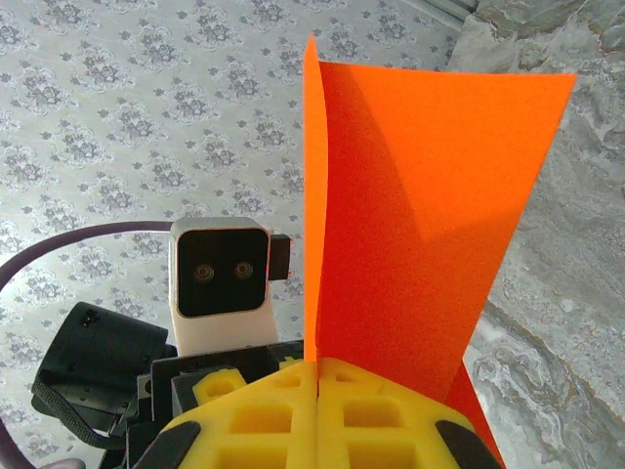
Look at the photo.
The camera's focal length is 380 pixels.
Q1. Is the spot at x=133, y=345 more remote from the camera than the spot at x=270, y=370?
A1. Yes.

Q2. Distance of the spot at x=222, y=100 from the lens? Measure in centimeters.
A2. 59.0cm.

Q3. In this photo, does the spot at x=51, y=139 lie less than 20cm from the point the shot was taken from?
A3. No.

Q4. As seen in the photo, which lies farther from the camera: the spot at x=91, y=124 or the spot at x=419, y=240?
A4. The spot at x=91, y=124.

